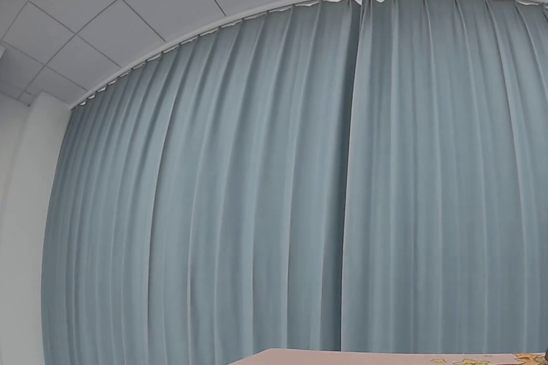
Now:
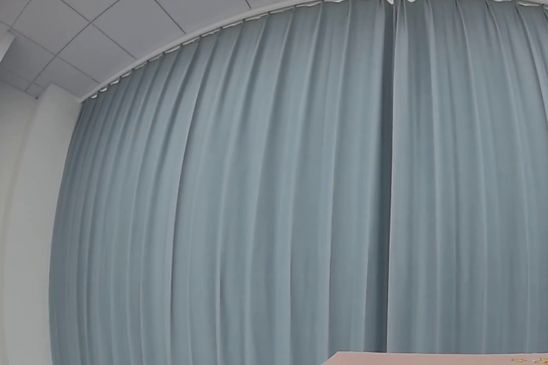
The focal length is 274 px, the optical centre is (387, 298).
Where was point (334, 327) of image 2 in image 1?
[292, 326]
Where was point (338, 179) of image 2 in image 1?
[298, 181]
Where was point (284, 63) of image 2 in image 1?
[254, 69]
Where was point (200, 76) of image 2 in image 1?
[179, 83]
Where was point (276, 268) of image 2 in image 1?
[241, 268]
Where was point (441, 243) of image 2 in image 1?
[396, 243]
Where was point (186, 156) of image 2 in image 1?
[163, 161]
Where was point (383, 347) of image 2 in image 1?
[337, 346]
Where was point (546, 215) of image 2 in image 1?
[507, 212]
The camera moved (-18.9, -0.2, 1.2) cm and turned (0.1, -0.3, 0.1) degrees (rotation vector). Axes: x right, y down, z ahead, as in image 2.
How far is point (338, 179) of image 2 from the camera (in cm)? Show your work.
Match in image 1: (298, 181)
Lens distortion: too large to triangulate
Estimated depth ≈ 118.9 cm
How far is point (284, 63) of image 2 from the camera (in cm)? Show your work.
Match in image 1: (254, 69)
Lens distortion: too large to triangulate
Estimated depth ≈ 123.1 cm
